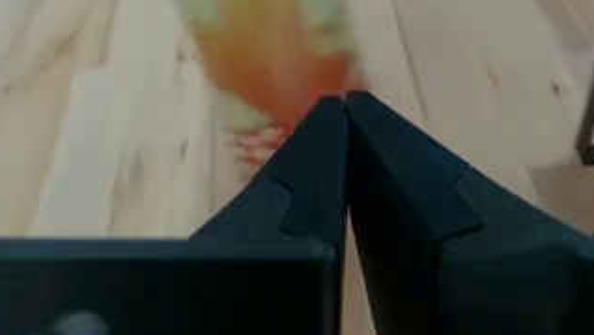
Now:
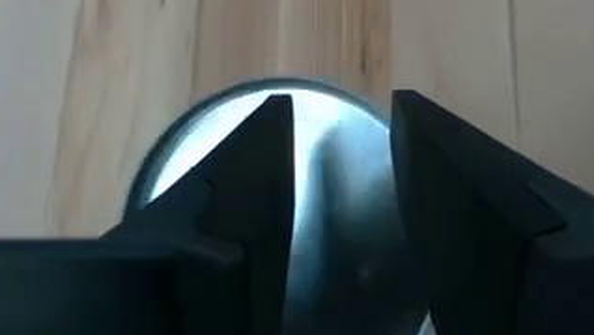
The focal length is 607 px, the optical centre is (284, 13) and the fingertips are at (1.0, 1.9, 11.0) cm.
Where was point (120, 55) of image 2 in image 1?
[152, 198]
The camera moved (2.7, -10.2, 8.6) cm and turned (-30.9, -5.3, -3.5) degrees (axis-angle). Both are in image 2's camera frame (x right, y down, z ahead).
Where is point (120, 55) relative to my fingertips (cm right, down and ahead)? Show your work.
Match in image 1: (152, 198)
Lens distortion: small
Corrected for the turn = (152, 198) rotated by (30.9, 5.3, 3.5) degrees = (212, -145)
Parallax in y = -145 - 55 = -200 px
Pixels from centre = -145 - 13 = -158 px
Depth = (focal length × move down - pixels from centre × move ahead) / parallax = (607 × (-10.2) - (-158) × 8.6) / (-200) = (-6191.4 - (-1358.8)) / (-200) = -4832.6 / (-200) = 24.2 cm
Right of the camera = (x - centre x) × depth / focal length = (120 - 284) × 24.2 / 607 = -6.5 cm
Down from the camera = (y - centre y) × depth / focal length = (55 - 13) × 24.2 / 607 = 1.7 cm
From the fingertips = (right, down, depth) - fingertips = (-6.5, 1.7, 24.2) - (1.0, 1.9, 11.0) = (-7.5, -0.2, 13.2) cm
Between the fingers? no
